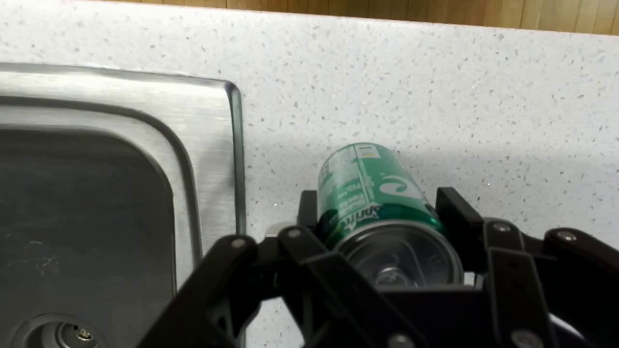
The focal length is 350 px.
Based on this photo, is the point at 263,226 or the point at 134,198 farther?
the point at 134,198

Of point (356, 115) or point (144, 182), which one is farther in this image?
point (144, 182)

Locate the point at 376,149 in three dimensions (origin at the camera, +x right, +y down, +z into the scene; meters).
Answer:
(0.036, -0.012, 0.198)

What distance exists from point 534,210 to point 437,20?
957mm

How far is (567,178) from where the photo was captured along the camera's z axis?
254 millimetres

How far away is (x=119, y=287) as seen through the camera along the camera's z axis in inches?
15.46

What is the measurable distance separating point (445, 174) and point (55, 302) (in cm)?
43.2

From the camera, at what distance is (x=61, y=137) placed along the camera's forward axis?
0.237 m

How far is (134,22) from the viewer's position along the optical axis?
8.41 inches

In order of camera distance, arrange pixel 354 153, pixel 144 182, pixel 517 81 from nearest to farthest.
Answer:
1. pixel 354 153
2. pixel 517 81
3. pixel 144 182

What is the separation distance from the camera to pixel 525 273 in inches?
3.50

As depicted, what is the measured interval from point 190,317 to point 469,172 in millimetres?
218

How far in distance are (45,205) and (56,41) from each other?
22.6 cm

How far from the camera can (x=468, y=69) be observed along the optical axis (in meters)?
0.232

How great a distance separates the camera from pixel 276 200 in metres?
0.245

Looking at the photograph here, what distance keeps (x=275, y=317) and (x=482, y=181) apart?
182 mm

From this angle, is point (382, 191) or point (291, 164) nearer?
point (382, 191)

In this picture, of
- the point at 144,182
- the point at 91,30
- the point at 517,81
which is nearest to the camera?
the point at 91,30

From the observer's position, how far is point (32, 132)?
0.757ft

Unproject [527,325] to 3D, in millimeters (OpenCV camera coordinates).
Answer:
(44, 32, 72)

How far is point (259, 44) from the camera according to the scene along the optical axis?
221 millimetres

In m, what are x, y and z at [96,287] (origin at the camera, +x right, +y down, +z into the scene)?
(-0.239, 0.130, 0.391)

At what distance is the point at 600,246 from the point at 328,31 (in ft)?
0.577
